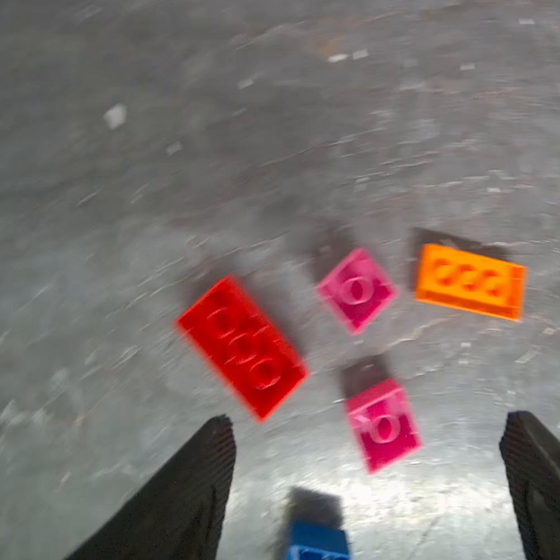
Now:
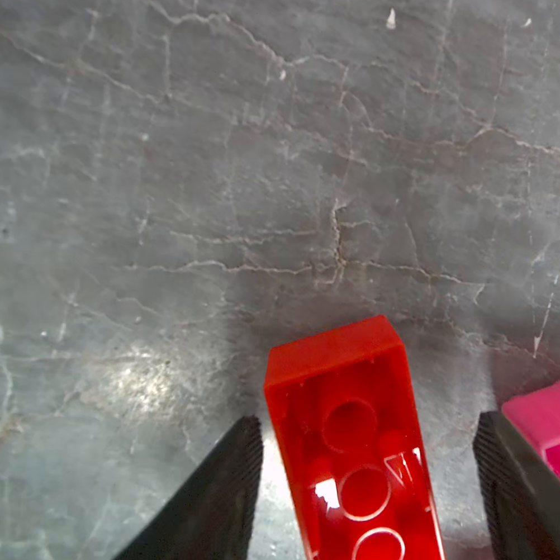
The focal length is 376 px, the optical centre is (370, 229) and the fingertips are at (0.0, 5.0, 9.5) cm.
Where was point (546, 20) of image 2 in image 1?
[248, 105]
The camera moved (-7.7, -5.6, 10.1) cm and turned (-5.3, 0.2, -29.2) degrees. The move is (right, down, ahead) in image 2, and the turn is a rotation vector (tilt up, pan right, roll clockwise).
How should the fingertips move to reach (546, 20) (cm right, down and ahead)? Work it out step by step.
In image 1: (248, 105)
Lens distortion: small
With the camera's turn undone = (248, 105) rotated by (5.3, -0.2, 29.2) degrees = (330, 20)
Shift in x = 330 − 546 = -216 px
Pixels from centre = 330 − 370 = -40 px
Depth = (focal length × move right − pixels from centre × move ahead) / shift = (376 × (-7.7) − (-40) × 10.1) / (-216) = (-2895.2 − (-404)) / (-216) = -2491.2 / (-216) = 11.5 cm
Right of the camera ≈ 5.5 cm
Down from the camera ≈ -5.9 cm
Offset = (right, down, depth) − fingertips = (5.5, -5.9, 11.5) − (0.0, 5.0, 9.5) = (5.5, -10.9, 2.0) cm
Between the fingers? no
